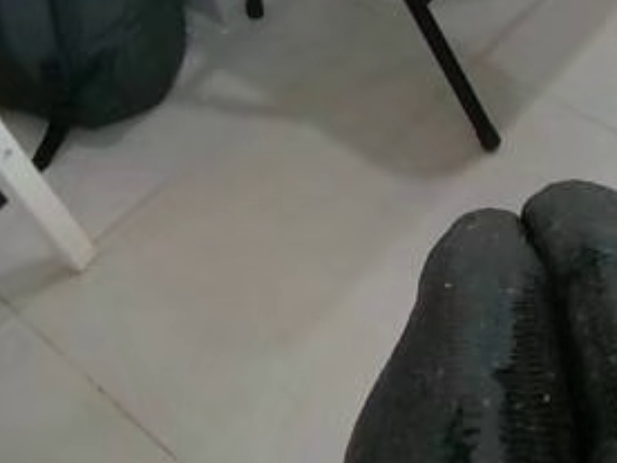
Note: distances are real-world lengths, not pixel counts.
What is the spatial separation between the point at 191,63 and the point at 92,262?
0.298 meters

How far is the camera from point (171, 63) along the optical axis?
111.9 cm

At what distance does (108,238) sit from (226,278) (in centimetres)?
14.9

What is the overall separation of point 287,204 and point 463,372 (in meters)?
0.949

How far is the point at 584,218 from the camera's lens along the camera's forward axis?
81mm

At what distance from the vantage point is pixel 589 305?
69mm

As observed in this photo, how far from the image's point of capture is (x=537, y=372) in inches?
2.59

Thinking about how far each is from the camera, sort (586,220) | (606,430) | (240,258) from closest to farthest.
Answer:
(606,430) → (586,220) → (240,258)

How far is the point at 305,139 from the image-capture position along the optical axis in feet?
3.487

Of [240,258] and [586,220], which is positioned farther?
[240,258]

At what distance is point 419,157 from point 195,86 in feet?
1.009

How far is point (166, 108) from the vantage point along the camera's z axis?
1.136m

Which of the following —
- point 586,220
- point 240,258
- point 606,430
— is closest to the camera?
point 606,430

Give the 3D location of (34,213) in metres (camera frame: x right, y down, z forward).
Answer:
(-0.260, -0.020, 0.938)

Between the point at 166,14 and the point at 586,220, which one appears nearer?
the point at 586,220

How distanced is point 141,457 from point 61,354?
0.146 metres

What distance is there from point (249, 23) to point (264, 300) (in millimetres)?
423

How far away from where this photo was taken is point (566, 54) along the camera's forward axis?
1068 millimetres

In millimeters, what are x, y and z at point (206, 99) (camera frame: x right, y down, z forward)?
(-121, -161, 1131)

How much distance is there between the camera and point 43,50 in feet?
3.359

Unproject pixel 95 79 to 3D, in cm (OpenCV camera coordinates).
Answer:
(-23.5, -17.1, 105.7)

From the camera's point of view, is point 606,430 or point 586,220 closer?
point 606,430

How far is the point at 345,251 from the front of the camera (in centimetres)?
96.2
